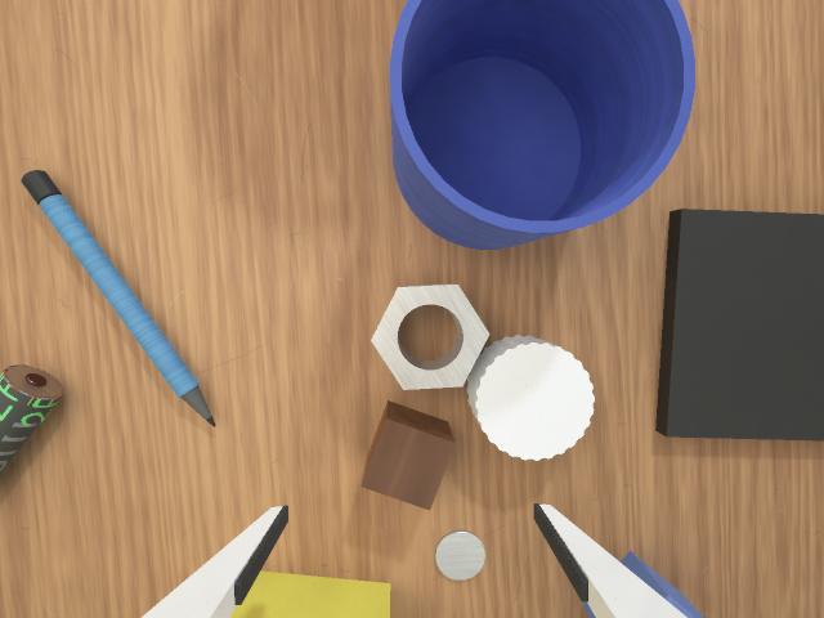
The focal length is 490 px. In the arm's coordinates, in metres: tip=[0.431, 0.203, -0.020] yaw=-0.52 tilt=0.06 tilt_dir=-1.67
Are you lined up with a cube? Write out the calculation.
Cube: at (408, 456)
Going straight down, the gripper lands at: (408, 464)
Gap right in the image ≈ -0.001 m
Gap up in the image ≈ 0.003 m
Image right, in the arm's axes = (cos(yaw), sin(yaw)) = (cos(-0.52), sin(-0.52)) = (0.868, -0.497)
Image up, in the arm's axes = (-sin(yaw), cos(yaw)) = (0.497, 0.868)
Move = gap right × image right + gap up × image up = -0.001 × (0.868, -0.497) + 0.003 × (0.497, 0.868) = (0.001, 0.003) m
Goal = tip + move = (0.431, 0.203) + (0.001, 0.003) = (0.432, 0.206) m
Distance to move = √(0.001² + 0.003²) = 0.003 m
Lined up (within 0.02 m)? 0.003 < 0.02, so yes
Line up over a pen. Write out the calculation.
Pen: at (116, 290)
Going straight down, the gripper lands at: (408, 464)
Gap right in the image ≈ -0.112 m
Gap up in the image ≈ 0.064 m
Image right, in the arm's axes = (cos(yaw), sin(yaw)) = (cos(-0.52), sin(-0.52)) = (0.868, -0.497)
Image up, in the arm's axes = (-sin(yaw), cos(yaw)) = (0.497, 0.868)
Move = gap right × image right + gap up × image up = -0.112 × (0.868, -0.497) + 0.064 × (0.497, 0.868) = (-0.065, 0.111) m
Goal = tip + move = (0.431, 0.203) + (-0.065, 0.111) = (0.366, 0.314) m
Distance to move = √((-0.065)² + 0.111²) = 0.129 m
Lined up to begin with (within 0.02 m)? 0.129 ≥ 0.02, so no
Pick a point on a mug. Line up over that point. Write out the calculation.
Mug: at (534, 112)
Going straight down, the gripper lands at: (408, 464)
Gap right in the image ≈ 0.052 m
Gap up in the image ≈ 0.133 m
Image right, in the arm's axes = (cos(yaw), sin(yaw)) = (cos(-0.52), sin(-0.52)) = (0.868, -0.497)
Image up, in the arm's axes = (-sin(yaw), cos(yaw)) = (0.497, 0.868)
Move = gap right × image right + gap up × image up = 0.052 × (0.868, -0.497) + 0.133 × (0.497, 0.868) = (0.111, 0.090) m
Goal = tip + move = (0.431, 0.203) + (0.111, 0.090) = (0.542, 0.293) m
Distance to move = √(0.111² + 0.090²) = 0.143 m
Lined up to begin with (within 0.02 m)? 0.143 ≥ 0.02, so no
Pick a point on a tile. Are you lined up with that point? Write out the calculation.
Tile: at (743, 326)
Going straight down, the gripper lands at: (408, 464)
Gap right in the image ≈ 0.135 m
Gap up in the image ≈ 0.047 m
Image right, in the arm's axes = (cos(yaw), sin(yaw)) = (cos(-0.52), sin(-0.52)) = (0.868, -0.497)
Image up, in the arm's axes = (-sin(yaw), cos(yaw)) = (0.497, 0.868)
Move = gap right × image right + gap up × image up = 0.135 × (0.868, -0.497) + 0.047 × (0.497, 0.868) = (0.141, -0.026) m
Goal = tip + move = (0.431, 0.203) + (0.141, -0.026) = (0.572, 0.177) m
Distance to move = √(0.141² + (-0.026)²) = 0.143 m
Lined up (within 0.02 m)? 0.143 ≥ 0.02, so no
